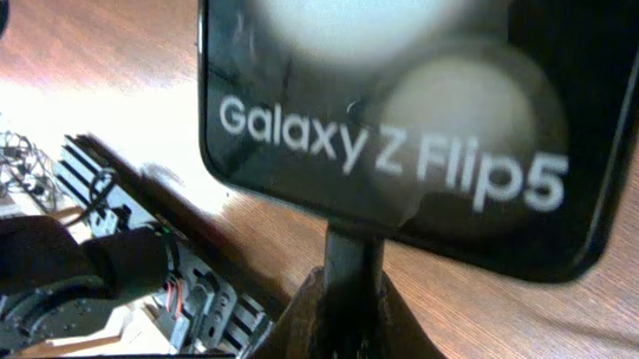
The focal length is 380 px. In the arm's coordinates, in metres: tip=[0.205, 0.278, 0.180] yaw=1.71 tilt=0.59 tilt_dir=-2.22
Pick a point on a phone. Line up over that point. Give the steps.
Phone: at (359, 41)
Going straight down, the gripper lands at: (471, 190)
Error right in the image ≈ 0.014 m (as if seen from straight overhead; perspective puts the point's pixel left of the landing spot)
Error up in the image ≈ 0.053 m
Image right, in the arm's axes = (cos(yaw), sin(yaw)) = (cos(1.71), sin(1.71)) = (-0.139, 0.990)
Image up, in the arm's axes = (-sin(yaw), cos(yaw)) = (-0.990, -0.139)
Move = error right × image right + error up × image up = 0.014 × (-0.139, 0.990) + 0.053 × (-0.990, -0.139) = (-0.054, 0.006) m
Target = tip + move = (0.205, 0.278) + (-0.054, 0.006) = (0.151, 0.284) m
Distance to move = √((-0.054)² + 0.006²) = 0.054 m
Already lined up (within 0.02 m)? 0.054 ≥ 0.02, so no
